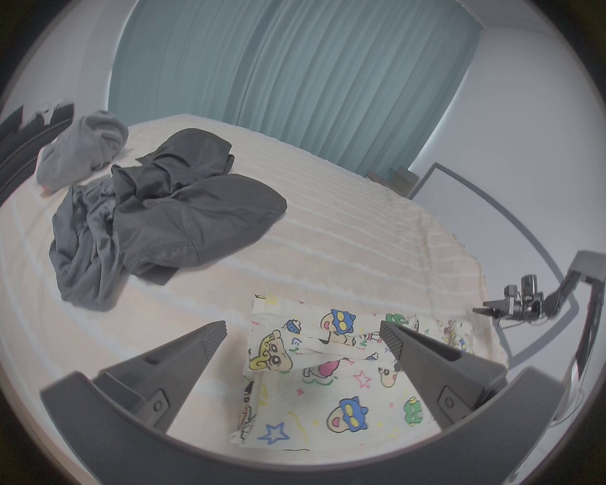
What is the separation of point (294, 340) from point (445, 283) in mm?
596

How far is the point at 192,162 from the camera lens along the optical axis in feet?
0.838

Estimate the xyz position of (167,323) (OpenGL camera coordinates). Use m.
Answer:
(-0.144, -0.087, -0.132)

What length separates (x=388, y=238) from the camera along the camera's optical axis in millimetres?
515

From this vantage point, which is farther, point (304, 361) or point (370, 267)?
point (370, 267)

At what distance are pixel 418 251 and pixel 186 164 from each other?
2.473ft

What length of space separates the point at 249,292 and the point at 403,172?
1.838 metres

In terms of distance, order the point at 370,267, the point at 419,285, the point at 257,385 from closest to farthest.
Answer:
the point at 257,385
the point at 370,267
the point at 419,285

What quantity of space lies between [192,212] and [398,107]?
179.3cm

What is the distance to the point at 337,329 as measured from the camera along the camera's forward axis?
20.5cm

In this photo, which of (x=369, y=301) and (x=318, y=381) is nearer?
(x=318, y=381)

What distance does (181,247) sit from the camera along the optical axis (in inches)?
6.18

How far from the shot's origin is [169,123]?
59.3cm

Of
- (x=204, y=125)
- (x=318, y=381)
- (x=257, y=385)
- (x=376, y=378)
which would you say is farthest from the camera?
(x=204, y=125)

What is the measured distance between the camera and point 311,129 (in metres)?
1.226

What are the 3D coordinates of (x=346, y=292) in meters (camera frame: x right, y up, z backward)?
(0.076, -0.086, -0.269)

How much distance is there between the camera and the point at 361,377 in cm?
15.9

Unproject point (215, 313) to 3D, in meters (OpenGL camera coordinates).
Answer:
(-0.100, -0.082, -0.165)

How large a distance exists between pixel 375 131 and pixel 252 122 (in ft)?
3.568

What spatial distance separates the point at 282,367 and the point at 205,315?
0.101 m

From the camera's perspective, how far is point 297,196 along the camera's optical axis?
46.2 cm

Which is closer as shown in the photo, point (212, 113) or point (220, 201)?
point (220, 201)

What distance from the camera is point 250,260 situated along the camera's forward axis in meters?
0.238
